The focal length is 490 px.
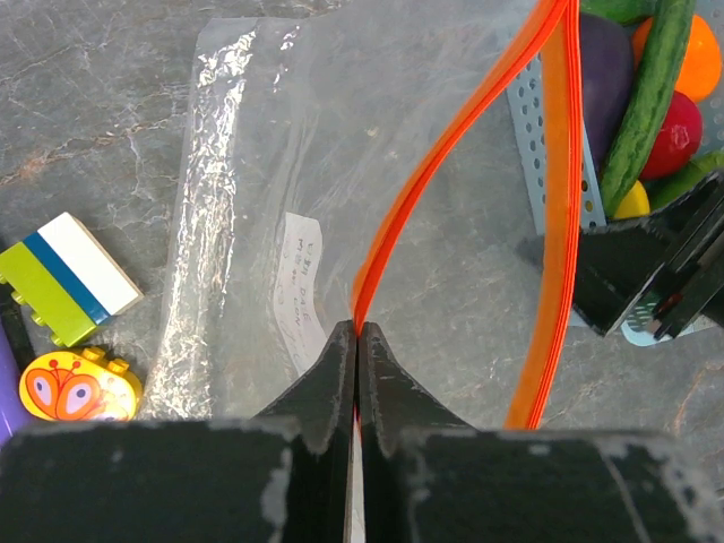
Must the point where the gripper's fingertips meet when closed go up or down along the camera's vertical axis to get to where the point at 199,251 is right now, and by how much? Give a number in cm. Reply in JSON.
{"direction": "up", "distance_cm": 3.3}

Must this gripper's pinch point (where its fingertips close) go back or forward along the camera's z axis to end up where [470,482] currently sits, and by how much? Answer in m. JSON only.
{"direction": "back", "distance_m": 0.118}

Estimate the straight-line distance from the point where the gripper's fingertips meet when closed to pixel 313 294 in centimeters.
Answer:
21.1

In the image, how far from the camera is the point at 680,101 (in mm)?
385

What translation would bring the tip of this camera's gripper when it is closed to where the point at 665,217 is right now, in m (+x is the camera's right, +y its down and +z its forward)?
(0.151, -0.046, 0.090)

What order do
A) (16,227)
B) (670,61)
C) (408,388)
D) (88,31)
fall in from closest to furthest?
(408,388) → (16,227) → (88,31) → (670,61)

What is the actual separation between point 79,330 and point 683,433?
506mm

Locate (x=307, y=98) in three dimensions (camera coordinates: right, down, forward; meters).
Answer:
(-0.041, -0.129, 0.365)

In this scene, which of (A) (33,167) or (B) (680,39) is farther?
(B) (680,39)

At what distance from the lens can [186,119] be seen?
33.8 cm

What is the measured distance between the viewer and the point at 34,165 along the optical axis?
309 millimetres

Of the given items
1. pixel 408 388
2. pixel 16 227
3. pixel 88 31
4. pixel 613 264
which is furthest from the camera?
pixel 88 31

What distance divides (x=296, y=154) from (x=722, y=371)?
1.483ft

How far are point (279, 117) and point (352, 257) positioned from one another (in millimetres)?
115

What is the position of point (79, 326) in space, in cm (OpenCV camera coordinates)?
(-16.3, 3.2, 28.1)

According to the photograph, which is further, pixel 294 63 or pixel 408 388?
pixel 294 63

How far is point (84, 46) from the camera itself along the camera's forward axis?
322mm

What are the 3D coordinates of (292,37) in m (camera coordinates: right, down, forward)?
(-0.052, -0.174, 0.364)

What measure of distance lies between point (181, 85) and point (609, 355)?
410 millimetres

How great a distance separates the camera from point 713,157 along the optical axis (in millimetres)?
412

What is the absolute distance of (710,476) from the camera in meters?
0.456

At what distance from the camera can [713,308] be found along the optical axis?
255mm

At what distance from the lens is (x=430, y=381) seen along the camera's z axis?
37.8cm

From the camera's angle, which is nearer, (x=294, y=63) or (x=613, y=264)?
(x=613, y=264)

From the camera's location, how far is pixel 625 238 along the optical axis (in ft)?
0.852

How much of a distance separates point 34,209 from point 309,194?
0.177 metres

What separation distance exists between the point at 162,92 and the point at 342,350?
28.9 centimetres
